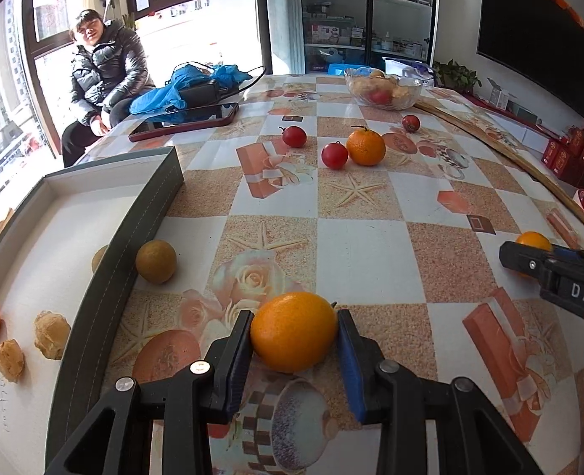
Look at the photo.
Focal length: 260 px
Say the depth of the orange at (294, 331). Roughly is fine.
9 centimetres from the camera.
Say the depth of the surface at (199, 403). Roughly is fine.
6 centimetres from the camera.
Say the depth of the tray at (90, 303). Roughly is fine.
10 centimetres from the camera.
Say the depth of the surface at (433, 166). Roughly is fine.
23 centimetres from the camera.
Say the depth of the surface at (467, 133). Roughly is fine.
30 centimetres from the camera.
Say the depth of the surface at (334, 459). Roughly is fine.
8 centimetres from the camera.
